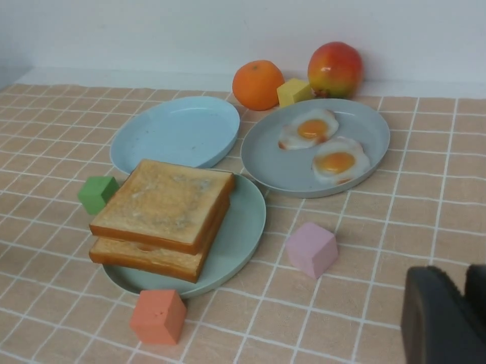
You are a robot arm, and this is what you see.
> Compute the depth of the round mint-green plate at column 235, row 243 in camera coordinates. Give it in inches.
19.6in from the camera.
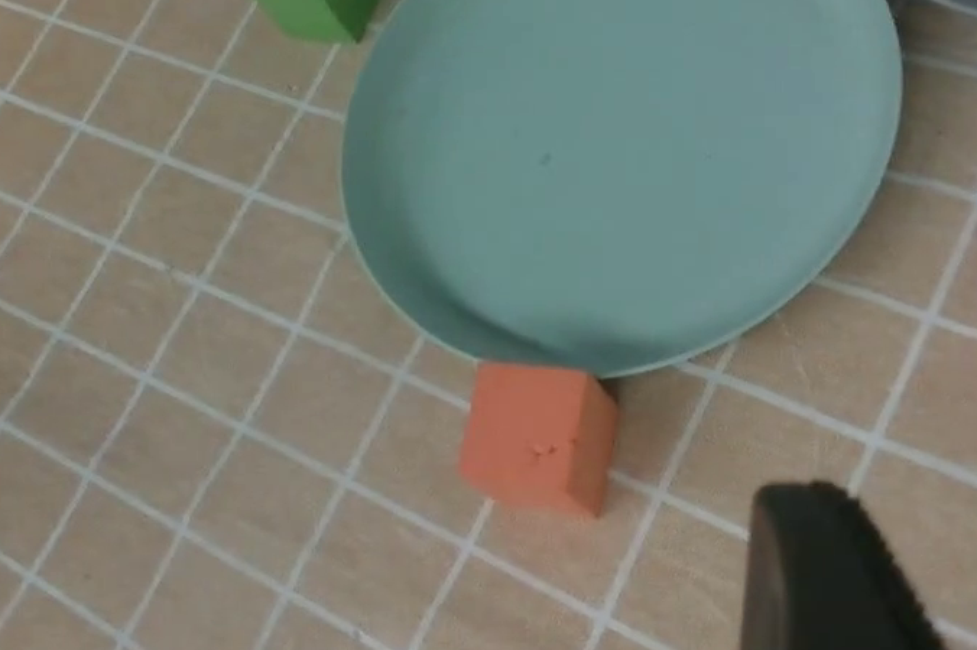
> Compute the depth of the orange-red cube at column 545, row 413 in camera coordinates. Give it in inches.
14.9in from the camera.
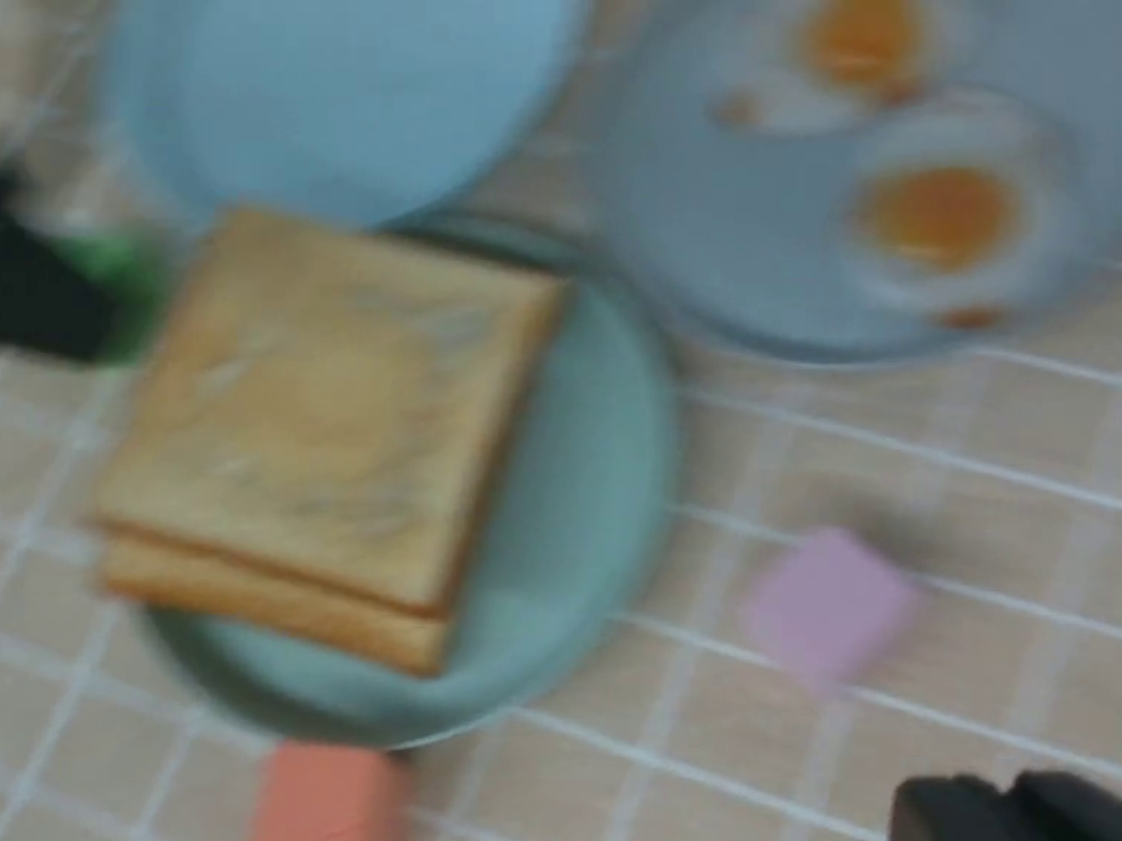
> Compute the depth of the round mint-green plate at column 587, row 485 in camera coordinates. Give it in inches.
17.3in from the camera.
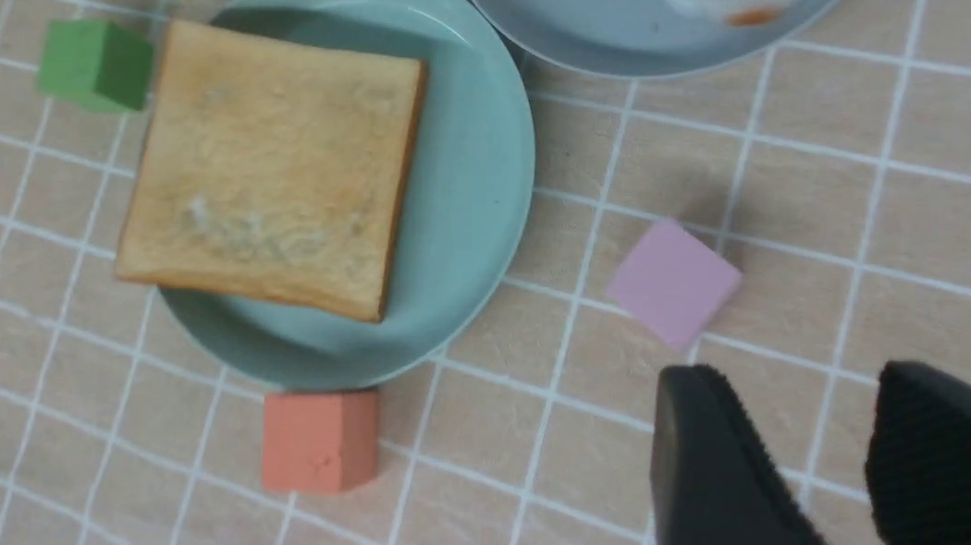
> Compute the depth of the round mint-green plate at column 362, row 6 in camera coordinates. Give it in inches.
15.2in from the camera.
